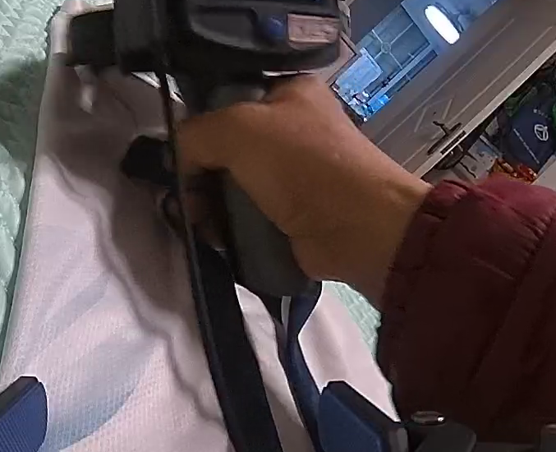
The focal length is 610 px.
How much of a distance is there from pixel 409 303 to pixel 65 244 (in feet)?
0.417

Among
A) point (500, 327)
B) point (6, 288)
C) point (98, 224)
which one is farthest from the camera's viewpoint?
point (98, 224)

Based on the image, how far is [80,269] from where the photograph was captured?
20.5 cm

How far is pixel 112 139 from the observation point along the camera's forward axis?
0.315 metres

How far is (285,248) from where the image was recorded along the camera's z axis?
0.895ft

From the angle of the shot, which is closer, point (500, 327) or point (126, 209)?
point (500, 327)

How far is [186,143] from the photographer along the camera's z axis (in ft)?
0.882

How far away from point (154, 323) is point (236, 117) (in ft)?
0.309

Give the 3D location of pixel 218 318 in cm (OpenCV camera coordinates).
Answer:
(-2.4, 3.8, 24.9)

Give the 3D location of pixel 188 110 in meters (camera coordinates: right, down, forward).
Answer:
(-0.041, -0.054, 0.281)

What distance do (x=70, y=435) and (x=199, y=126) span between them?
0.517 feet

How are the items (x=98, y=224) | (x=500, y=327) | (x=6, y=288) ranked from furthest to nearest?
(x=98, y=224), (x=500, y=327), (x=6, y=288)

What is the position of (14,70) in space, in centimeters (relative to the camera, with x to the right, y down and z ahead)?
(-13.4, -8.2, 28.9)

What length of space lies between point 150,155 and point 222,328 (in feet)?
0.327

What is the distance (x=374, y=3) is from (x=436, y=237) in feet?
9.892

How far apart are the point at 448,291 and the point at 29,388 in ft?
0.486

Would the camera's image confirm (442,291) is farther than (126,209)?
No

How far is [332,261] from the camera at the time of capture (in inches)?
10.08

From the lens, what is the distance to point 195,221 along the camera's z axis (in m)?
0.285

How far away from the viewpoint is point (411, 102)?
329.6cm

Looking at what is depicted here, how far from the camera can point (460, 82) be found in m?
3.082

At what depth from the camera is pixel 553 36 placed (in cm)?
273.7

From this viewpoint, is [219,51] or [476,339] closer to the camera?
[476,339]
